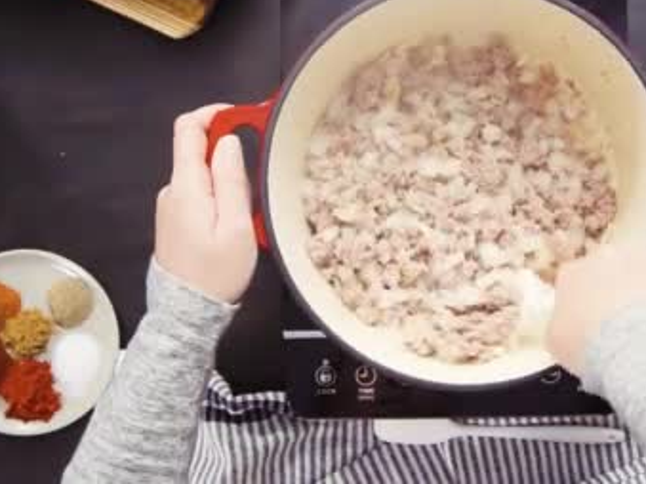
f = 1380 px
Does a 0.5m opening suffice to grasp the ground turkey meat across its width? Answer yes or no. yes
Give me the depth of the ground turkey meat. No need to be exact. Maybe 0.97m.
Based on this photo, what's the distance between the ground turkey meat at 452,191 and the red enameled dutch oven at 530,39? No need to be exact. About 0.12m apart.
